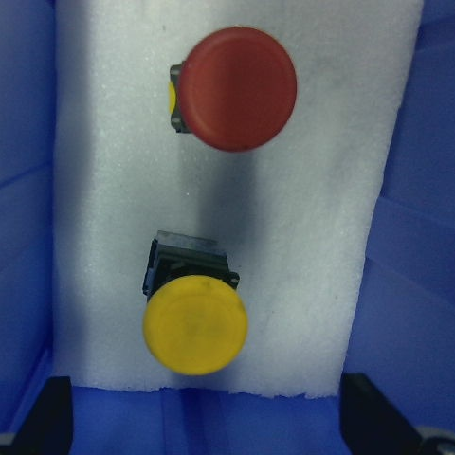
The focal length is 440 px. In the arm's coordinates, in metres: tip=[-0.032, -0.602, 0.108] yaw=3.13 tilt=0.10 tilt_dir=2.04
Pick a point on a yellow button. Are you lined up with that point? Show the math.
Yellow button: at (196, 319)
Going straight down, the gripper lands at: (202, 383)
Gap right in the image ~ -0.001 m
Gap up in the image ~ 0.026 m
Image right, in the arm's axes = (cos(yaw), sin(yaw)) = (cos(3.13), sin(3.13)) = (-1.000, 0.012)
Image up, in the arm's axes = (-sin(yaw), cos(yaw)) = (-0.012, -1.000)
Move = gap right * image right + gap up * image up = -0.001 * (-1.000, 0.012) + 0.026 * (-0.012, -1.000) = (0.001, -0.026) m
Goal = tip + move = (-0.032, -0.602) + (0.001, -0.026) = (-0.031, -0.628) m
Distance to move = sqrt(0.001**2 + (-0.026)**2) = 0.026 m
Lined up (within 0.02 m)? 0.026 >= 0.02, so no
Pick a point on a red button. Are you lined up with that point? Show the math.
Red button: at (236, 90)
Going straight down, the gripper lands at: (202, 383)
Gap right in the image ~ 0.012 m
Gap up in the image ~ 0.103 m
Image right, in the arm's axes = (cos(yaw), sin(yaw)) = (cos(3.13), sin(3.13)) = (-1.000, 0.012)
Image up, in the arm's axes = (-sin(yaw), cos(yaw)) = (-0.012, -1.000)
Move = gap right * image right + gap up * image up = 0.012 * (-1.000, 0.012) + 0.103 * (-0.012, -1.000) = (-0.013, -0.103) m
Goal = tip + move = (-0.032, -0.602) + (-0.013, -0.103) = (-0.045, -0.705) m
Distance to move = sqrt((-0.013)**2 + (-0.103)**2) = 0.104 m
Lined up (within 0.02 m)? 0.104 >= 0.02, so no
